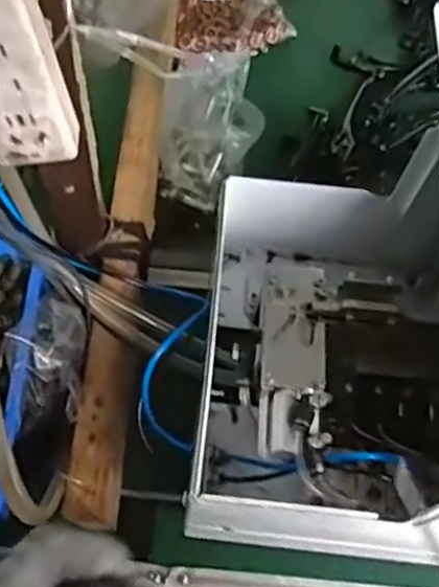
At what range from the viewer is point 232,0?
778 millimetres

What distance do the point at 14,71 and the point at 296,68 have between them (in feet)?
1.67

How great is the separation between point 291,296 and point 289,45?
0.46 metres

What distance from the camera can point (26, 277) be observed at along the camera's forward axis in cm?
56.0

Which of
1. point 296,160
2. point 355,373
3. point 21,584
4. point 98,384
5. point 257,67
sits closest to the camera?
point 21,584

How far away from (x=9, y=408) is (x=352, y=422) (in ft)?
0.85

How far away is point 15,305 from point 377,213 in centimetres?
30.4

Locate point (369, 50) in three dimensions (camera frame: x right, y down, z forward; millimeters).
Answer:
(177, -287, 790)

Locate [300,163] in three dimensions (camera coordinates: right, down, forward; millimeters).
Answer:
(85, -137, 702)

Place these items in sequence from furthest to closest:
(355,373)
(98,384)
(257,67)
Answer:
(257,67)
(98,384)
(355,373)

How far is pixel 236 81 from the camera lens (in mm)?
579

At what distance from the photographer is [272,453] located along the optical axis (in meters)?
0.42

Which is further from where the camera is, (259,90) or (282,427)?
(259,90)

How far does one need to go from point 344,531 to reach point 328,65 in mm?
517

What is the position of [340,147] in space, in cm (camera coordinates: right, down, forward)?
(12.6, -15.3, 69.6)

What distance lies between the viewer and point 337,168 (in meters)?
0.70

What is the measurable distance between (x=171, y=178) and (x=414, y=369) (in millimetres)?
324

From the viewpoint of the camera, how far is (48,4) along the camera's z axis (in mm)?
345

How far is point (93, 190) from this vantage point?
505 millimetres

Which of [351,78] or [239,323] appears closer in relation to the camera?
[239,323]

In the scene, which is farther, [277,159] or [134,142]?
[277,159]

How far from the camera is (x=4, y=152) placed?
0.38 meters

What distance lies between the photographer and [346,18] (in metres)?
0.82
